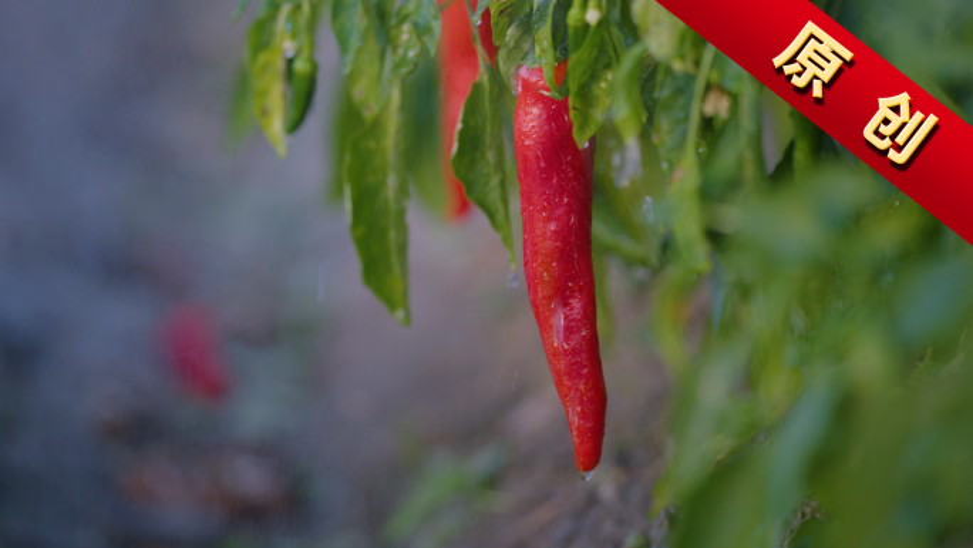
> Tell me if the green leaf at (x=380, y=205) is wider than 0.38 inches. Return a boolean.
true
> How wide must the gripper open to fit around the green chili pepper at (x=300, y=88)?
0.3 inches
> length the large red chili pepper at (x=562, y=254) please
4.7 inches
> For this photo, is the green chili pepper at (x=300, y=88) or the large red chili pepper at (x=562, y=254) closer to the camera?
the large red chili pepper
